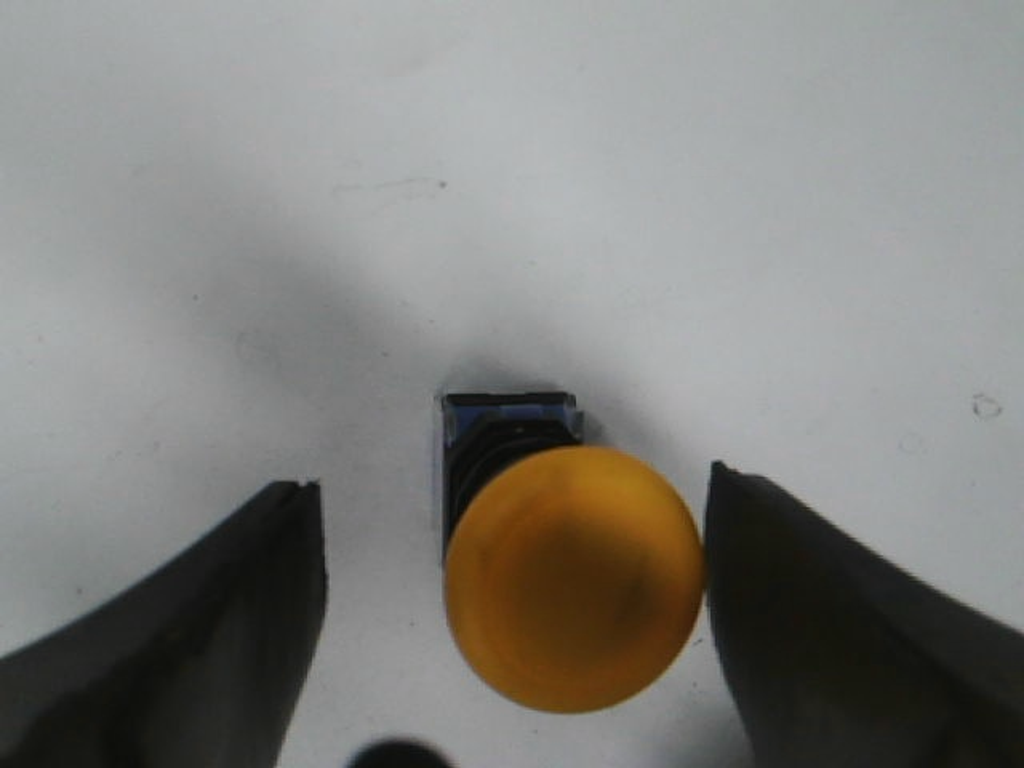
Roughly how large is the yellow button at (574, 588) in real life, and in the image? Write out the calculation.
Physical size ≈ 3.8 cm
Opposite edges: (574, 447), (574, 711)
Size in pixels = 711 - 447 = 264 px
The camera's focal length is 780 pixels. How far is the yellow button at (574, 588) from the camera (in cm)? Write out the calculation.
Depth = focal length × physical size / size in pixels = 780 × 3.8 / 264 = 11.2 cm
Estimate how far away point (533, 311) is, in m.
0.183
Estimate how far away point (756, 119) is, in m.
0.188
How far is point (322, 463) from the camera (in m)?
0.177
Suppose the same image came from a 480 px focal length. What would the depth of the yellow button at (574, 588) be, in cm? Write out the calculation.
Depth = focal length × physical size / size in pixels = 480 × 3.8 / 264 = 6.9 cm
